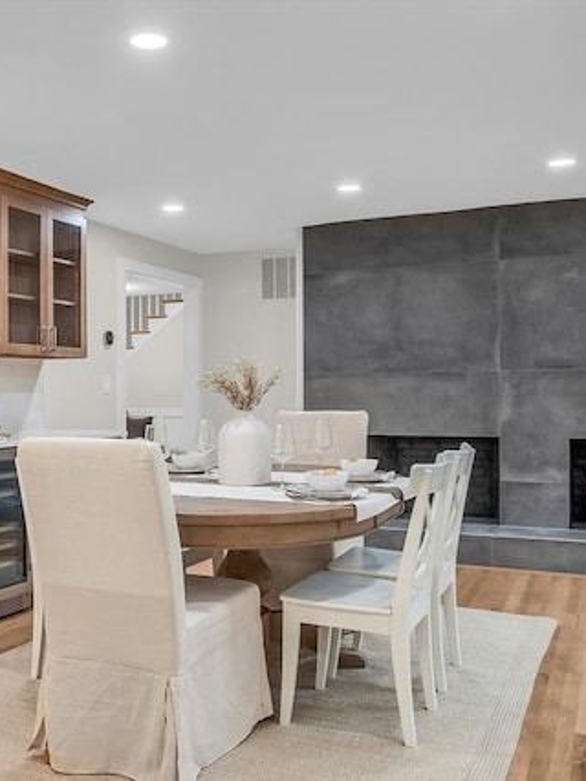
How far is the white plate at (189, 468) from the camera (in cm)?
356.5
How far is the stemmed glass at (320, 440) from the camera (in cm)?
307.8
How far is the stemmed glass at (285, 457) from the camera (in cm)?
314.1
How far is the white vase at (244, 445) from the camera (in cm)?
320.1
